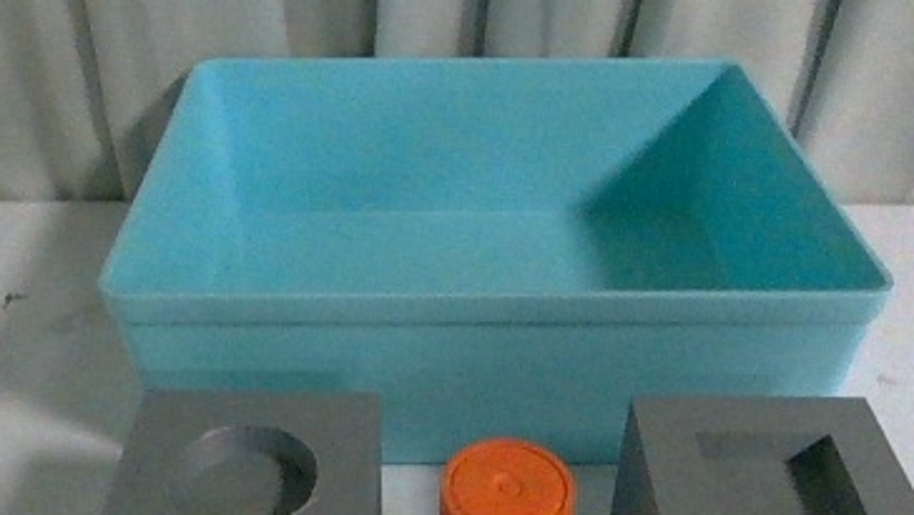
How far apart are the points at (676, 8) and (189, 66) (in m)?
0.28
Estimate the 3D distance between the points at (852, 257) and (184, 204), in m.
0.35
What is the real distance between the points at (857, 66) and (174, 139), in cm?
41.2
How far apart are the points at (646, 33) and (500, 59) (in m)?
0.09
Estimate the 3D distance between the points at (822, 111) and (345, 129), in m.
0.29
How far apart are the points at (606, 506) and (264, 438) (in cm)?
12.8
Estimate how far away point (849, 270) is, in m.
0.42
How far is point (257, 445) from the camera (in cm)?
36.3
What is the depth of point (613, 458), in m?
0.39
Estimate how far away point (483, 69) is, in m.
0.58
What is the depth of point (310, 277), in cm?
54.6
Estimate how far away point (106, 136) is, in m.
0.62
